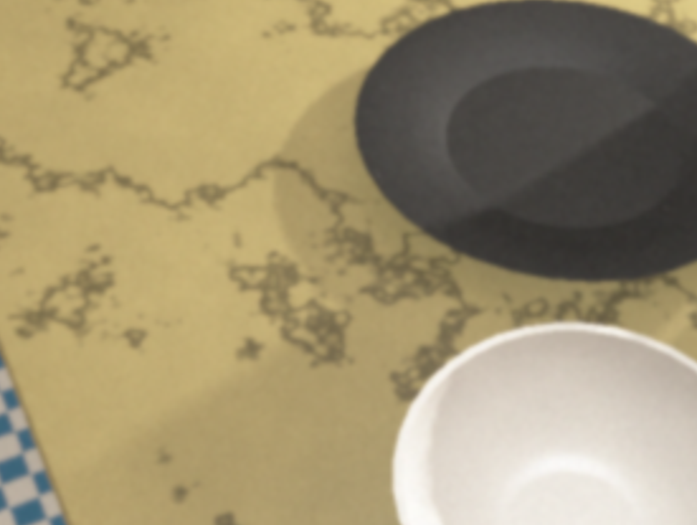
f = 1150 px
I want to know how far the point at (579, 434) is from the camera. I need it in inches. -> The point at (579, 434) sits about 17.6 in away.
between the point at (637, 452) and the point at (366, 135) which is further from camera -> It's the point at (366, 135).
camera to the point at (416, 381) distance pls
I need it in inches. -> The point at (416, 381) sits about 18.8 in away.
